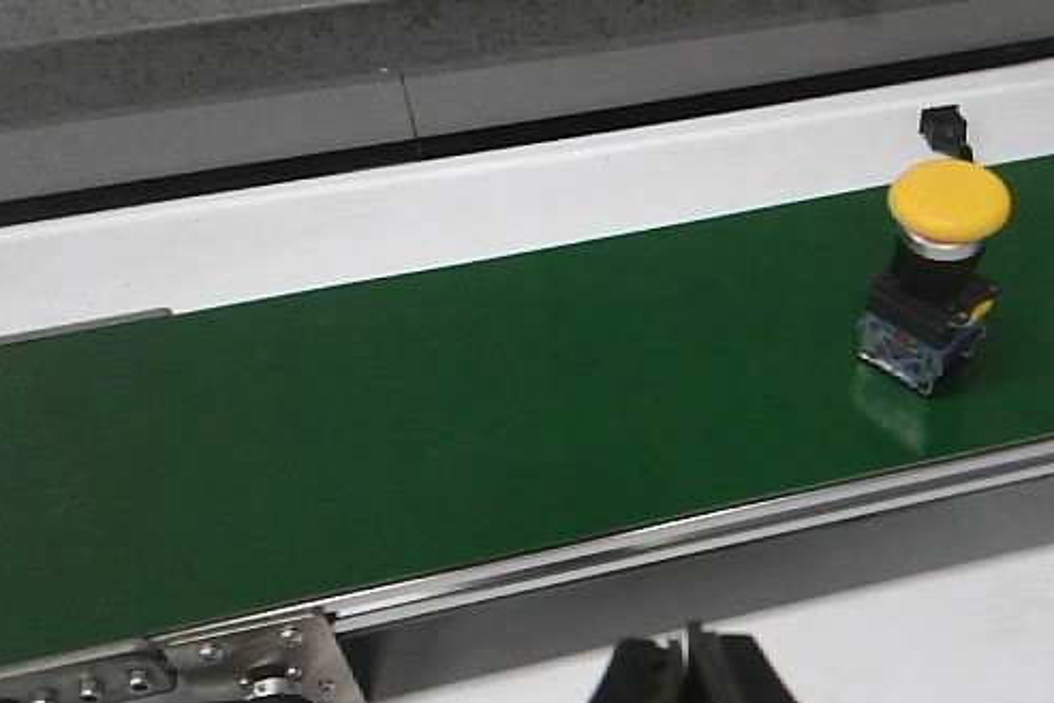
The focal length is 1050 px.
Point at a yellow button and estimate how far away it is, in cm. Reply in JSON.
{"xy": [950, 201], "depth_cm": 32.3}
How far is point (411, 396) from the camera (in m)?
0.387
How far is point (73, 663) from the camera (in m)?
0.319
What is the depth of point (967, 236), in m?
0.321
